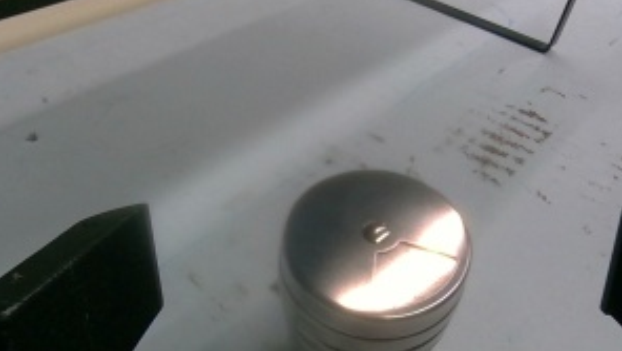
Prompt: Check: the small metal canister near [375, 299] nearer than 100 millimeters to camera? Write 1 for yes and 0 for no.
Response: 1

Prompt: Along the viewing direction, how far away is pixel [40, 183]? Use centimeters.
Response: 21.6 centimeters.

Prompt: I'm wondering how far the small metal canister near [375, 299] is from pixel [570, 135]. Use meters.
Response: 0.215 meters.

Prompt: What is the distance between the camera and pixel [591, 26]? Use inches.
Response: 13.5 inches.

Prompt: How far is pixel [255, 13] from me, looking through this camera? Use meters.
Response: 0.343 meters.

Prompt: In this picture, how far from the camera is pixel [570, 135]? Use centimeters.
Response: 24.8 centimeters.

